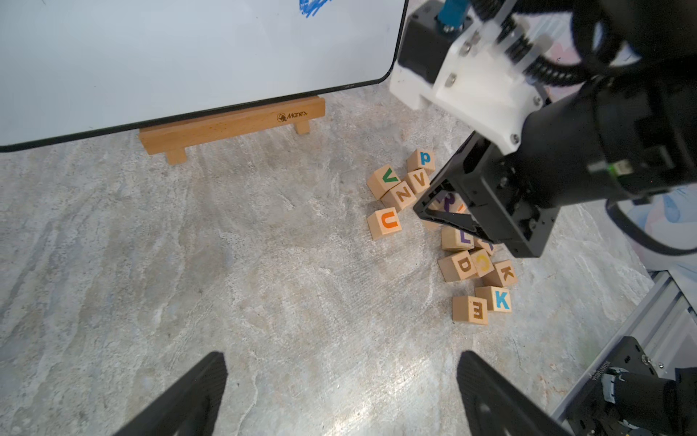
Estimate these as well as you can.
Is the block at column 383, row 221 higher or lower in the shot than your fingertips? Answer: higher
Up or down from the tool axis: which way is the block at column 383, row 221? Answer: down
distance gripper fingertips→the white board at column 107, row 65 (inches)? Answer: 10.7 inches
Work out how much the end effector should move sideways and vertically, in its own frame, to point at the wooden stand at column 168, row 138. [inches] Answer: 6.6 inches left / 2.0 inches up
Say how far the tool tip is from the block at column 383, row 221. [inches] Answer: 8.7 inches
